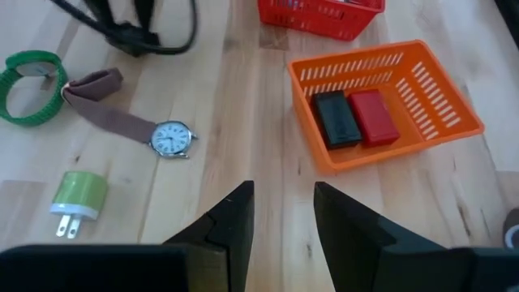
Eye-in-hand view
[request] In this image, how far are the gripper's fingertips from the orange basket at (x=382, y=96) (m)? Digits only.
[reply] 0.250
